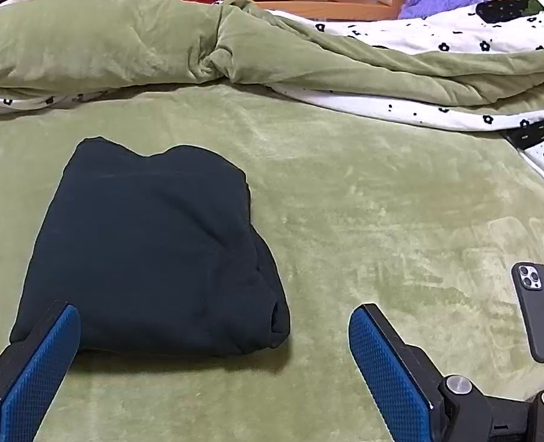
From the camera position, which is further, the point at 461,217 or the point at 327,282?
the point at 461,217

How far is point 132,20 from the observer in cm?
71.8

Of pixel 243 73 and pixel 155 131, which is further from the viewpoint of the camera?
pixel 243 73

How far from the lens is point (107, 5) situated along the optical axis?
2.323ft

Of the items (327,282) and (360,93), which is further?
(360,93)

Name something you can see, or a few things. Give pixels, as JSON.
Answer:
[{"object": "phone", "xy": [541, 314]}]

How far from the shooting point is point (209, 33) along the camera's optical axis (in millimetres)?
763

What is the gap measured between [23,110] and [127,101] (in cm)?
28.6

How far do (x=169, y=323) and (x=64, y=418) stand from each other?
146mm

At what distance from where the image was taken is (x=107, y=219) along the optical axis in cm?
38.1

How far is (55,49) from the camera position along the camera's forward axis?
25.14 inches

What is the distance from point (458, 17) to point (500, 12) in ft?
0.400

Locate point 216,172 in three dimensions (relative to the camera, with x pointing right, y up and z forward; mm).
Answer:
(-68, 59, 451)

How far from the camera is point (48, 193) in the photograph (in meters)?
0.511

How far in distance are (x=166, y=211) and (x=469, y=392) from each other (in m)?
0.369

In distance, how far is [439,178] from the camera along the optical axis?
1.880ft

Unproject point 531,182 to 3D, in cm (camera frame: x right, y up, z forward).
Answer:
(50.6, 6.6, 58.7)

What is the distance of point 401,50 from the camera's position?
75.7cm
